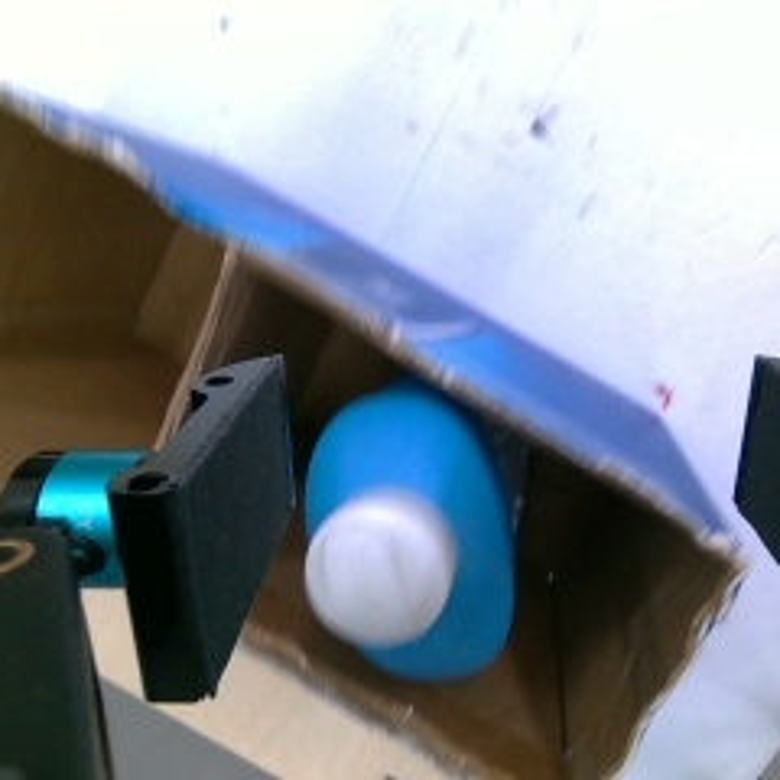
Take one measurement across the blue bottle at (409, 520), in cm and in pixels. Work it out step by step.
Physical size ~ 7.8 cm
Edge pixels: (409, 381), (409, 677)
Size in pixels = 677 - 381 = 296 px
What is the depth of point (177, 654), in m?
0.07
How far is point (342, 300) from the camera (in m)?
0.17
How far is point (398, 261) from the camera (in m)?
0.34
